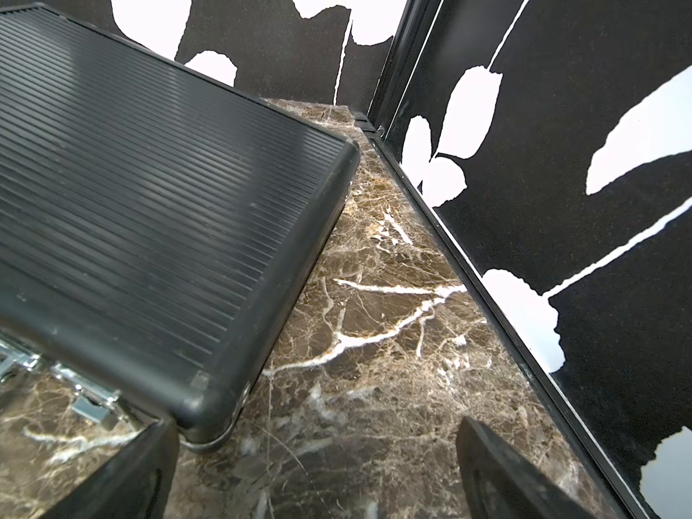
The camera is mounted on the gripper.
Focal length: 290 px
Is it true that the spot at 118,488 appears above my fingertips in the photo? Nope.
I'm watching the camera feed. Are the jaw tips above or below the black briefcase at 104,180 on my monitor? In the picture, the jaw tips are below the black briefcase at 104,180.
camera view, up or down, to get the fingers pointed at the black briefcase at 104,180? Pointing the TCP at the black briefcase at 104,180 means moving it in the image up.
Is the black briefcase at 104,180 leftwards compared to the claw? yep
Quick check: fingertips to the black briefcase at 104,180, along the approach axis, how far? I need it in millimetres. Ignoring sideways offset, the black briefcase at 104,180 is ahead of the fingertips along the tool axis by 81 mm.
